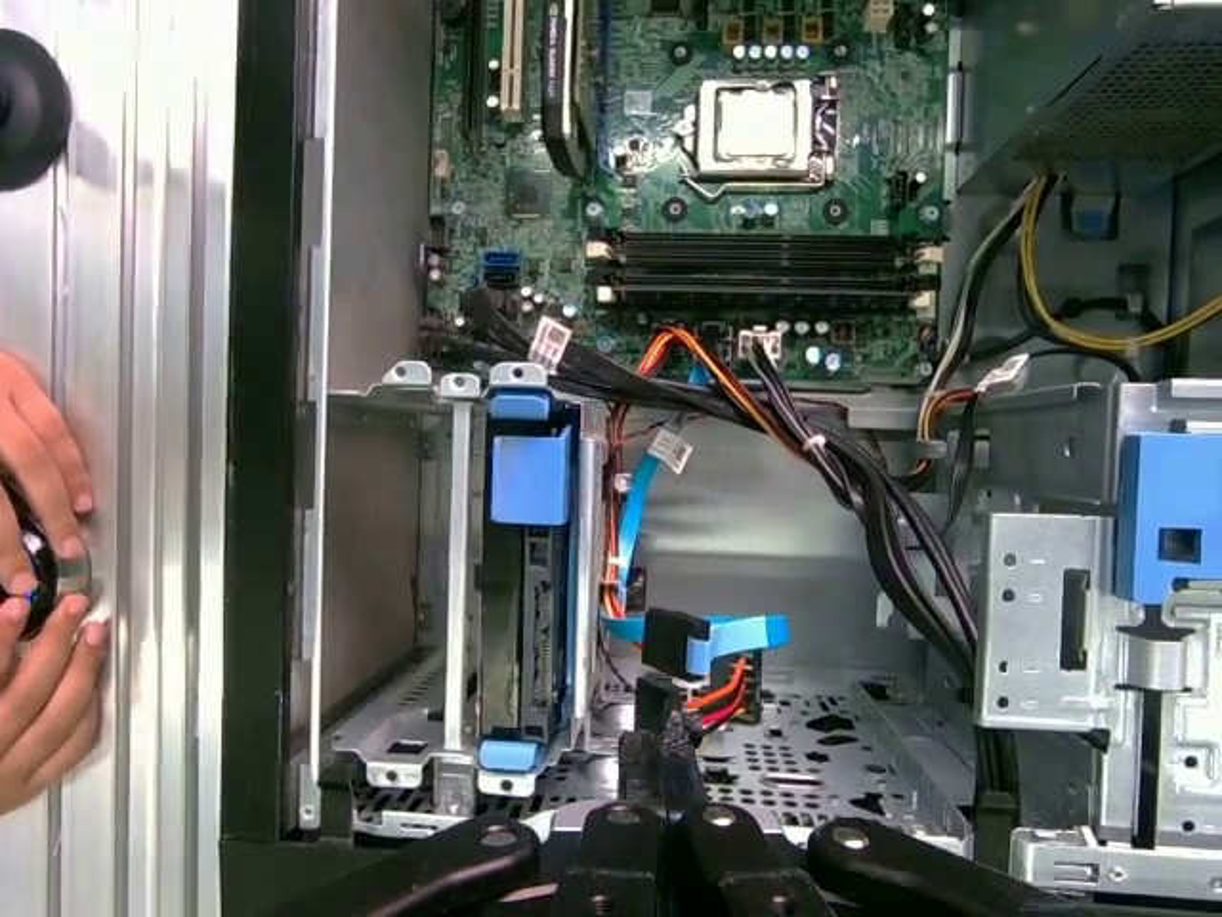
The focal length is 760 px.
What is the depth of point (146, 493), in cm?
40.8
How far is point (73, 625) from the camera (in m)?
0.394
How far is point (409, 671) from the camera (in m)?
0.326
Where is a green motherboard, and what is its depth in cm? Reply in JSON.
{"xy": [732, 176], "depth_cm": 35.8}
